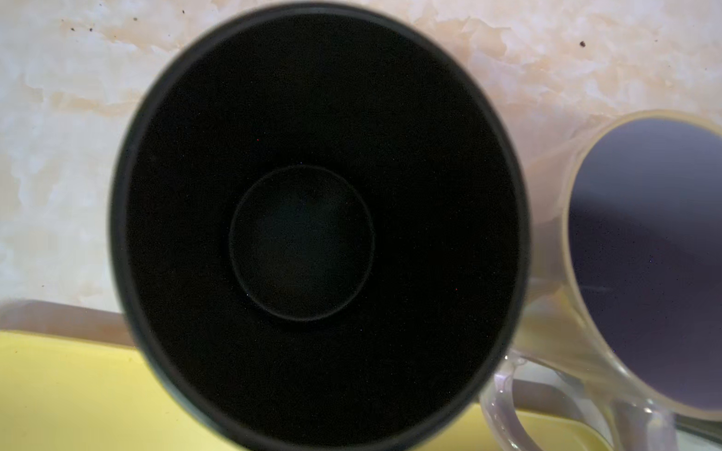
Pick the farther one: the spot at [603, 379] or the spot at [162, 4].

The spot at [162, 4]

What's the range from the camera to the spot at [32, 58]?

176 millimeters

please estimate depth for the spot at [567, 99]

254 millimeters

